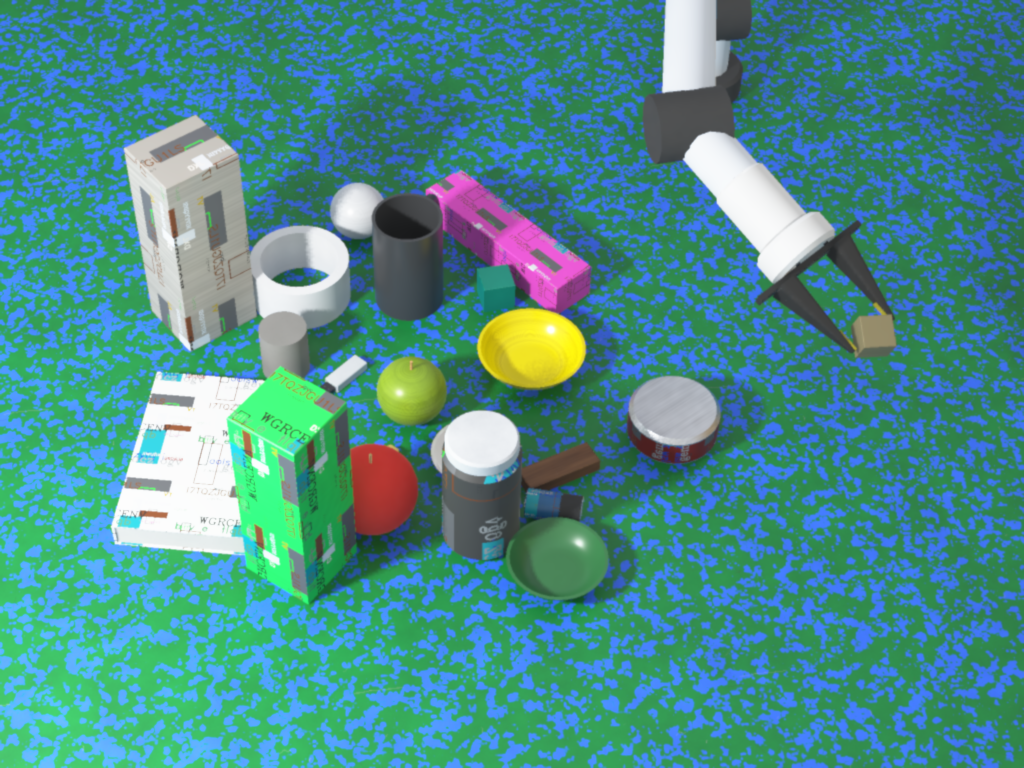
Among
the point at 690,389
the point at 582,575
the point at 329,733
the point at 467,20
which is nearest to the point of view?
the point at 329,733

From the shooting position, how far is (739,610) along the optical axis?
1.610m

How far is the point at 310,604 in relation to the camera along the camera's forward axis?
1.604m

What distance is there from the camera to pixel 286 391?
4.918 feet

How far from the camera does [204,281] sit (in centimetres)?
174.9

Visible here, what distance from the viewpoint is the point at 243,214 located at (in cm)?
172.8

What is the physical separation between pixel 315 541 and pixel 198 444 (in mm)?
192

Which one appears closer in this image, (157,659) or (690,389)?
(157,659)

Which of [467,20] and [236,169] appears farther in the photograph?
[467,20]

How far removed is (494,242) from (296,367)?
0.801ft

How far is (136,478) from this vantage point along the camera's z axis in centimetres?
166.0

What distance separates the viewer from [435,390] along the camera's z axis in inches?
67.25

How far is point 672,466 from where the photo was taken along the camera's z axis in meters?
1.716

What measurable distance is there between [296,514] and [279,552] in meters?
0.073

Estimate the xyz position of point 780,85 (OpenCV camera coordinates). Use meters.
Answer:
(0.301, -0.335, 2.091)

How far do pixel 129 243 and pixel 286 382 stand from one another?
18.32 inches

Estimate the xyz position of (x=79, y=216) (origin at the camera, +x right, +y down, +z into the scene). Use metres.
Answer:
(-0.446, -0.173, 1.922)
